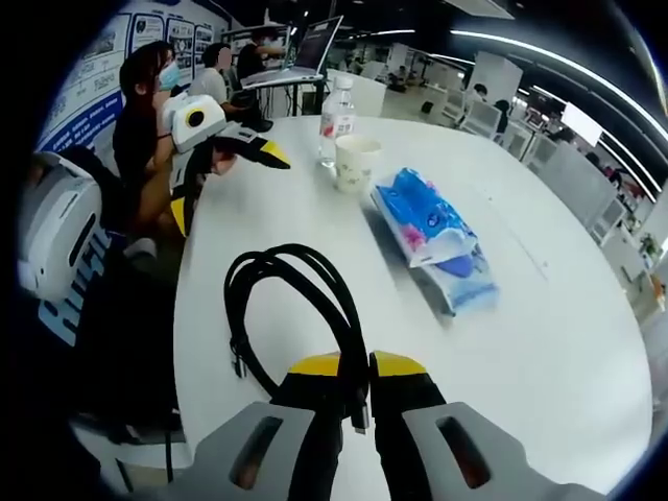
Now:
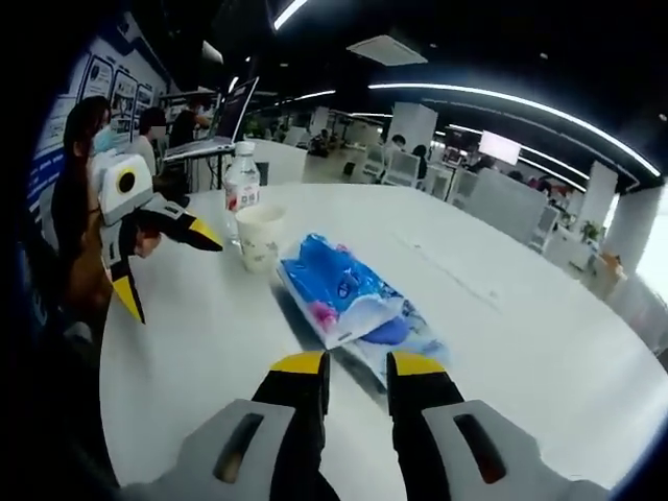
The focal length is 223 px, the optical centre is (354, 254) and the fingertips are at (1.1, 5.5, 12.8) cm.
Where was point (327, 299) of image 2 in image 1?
[417, 225]
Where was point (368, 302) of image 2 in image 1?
[452, 234]
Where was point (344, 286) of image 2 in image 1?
[435, 217]
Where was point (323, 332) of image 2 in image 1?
[410, 251]
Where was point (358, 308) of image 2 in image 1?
[444, 237]
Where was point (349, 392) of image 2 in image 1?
[417, 307]
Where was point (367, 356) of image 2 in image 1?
[440, 280]
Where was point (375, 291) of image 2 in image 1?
[458, 227]
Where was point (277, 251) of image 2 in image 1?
[370, 177]
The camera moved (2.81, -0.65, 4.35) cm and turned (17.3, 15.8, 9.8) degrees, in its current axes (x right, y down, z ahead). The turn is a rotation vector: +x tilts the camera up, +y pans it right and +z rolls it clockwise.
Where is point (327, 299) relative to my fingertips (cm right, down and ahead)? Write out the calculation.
Same point in image 1: (417, 225)
Lens distortion: too large to triangulate
Depth ≈ 21.2 cm
Right of the camera = (x - centre x) · depth / focal length = (327 - 354) · 21.2 / 223 = -2.6 cm
Down from the camera = (y - centre y) · depth / focal length = (299 - 254) · 21.2 / 223 = 4.3 cm
Offset = (right, down, depth) - fingertips = (-2.6, 4.3, 21.2) - (1.1, 5.5, 12.8) = (-3.7, -1.2, 8.4) cm
Between the fingers? no
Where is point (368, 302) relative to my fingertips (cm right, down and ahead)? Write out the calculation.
Same point in image 1: (452, 234)
Lens distortion: too large to triangulate
Depth ≈ 19.5 cm
Right of the camera = (x - centre x) · depth / focal length = (368 - 354) · 19.5 / 223 = 1.2 cm
Down from the camera = (y - centre y) · depth / focal length = (302 - 254) · 19.5 / 223 = 4.2 cm
Offset = (right, down, depth) - fingertips = (1.2, 4.2, 19.5) - (1.1, 5.5, 12.8) = (0.1, -1.3, 6.7) cm
Between the fingers? no
